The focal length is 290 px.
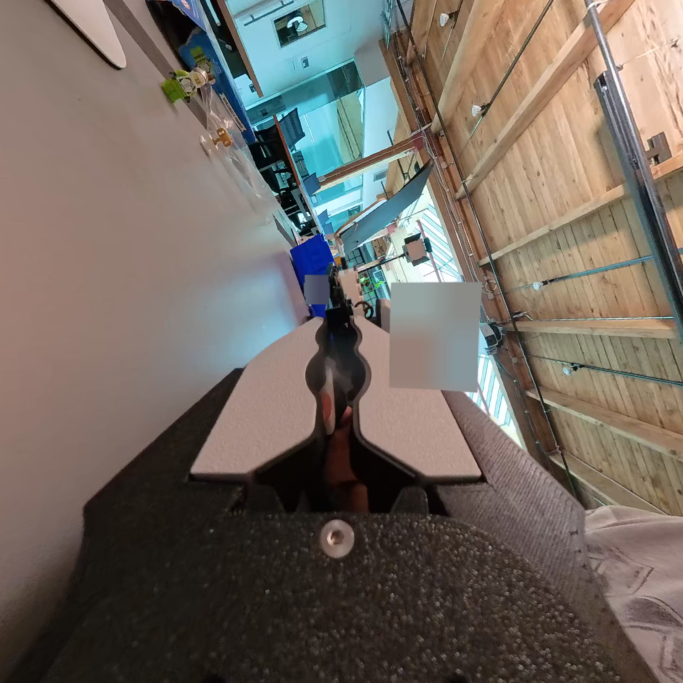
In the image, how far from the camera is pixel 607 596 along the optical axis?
22.0cm

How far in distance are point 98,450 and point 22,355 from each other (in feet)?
0.123

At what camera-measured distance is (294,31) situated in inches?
174.23

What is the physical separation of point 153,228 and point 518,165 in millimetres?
4812

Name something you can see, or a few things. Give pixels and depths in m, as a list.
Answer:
- grey table [111, 295]: 0.128 m

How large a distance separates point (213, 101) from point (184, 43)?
0.088 m

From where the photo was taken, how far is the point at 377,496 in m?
0.074

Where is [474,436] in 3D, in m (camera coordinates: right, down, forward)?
(0.034, 0.024, 0.073)

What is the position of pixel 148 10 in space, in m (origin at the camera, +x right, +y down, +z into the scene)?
(-0.227, -0.390, 0.337)

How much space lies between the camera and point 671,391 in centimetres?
283.0

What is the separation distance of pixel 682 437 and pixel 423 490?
4542mm

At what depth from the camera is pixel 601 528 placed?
0.271 meters

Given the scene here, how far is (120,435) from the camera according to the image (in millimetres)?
109

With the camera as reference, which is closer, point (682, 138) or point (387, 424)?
point (387, 424)

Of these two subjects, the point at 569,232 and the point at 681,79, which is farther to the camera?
the point at 569,232

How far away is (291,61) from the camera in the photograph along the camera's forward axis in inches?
190.03

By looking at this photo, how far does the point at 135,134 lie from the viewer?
7.84 inches

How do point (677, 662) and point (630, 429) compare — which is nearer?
point (677, 662)
